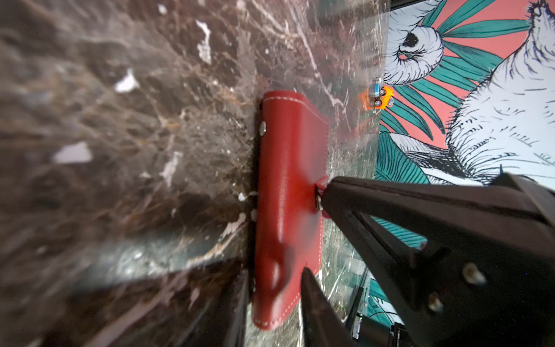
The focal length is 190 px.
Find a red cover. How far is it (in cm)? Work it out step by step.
Pixel: (293, 142)
Edges: (284, 320), (296, 93)
Apparent span = √((296 - 284)² + (320 - 93)²) = 227 px
Physical span ≈ 10.9 cm
Distance from the camera = focal length · physical span / apparent span = 190 · 10.9 / 227 = 9.1 cm
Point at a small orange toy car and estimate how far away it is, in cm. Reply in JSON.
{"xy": [384, 99], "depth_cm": 42.4}
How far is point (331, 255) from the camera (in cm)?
24.0
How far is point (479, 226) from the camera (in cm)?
6.9
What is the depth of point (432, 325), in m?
0.08
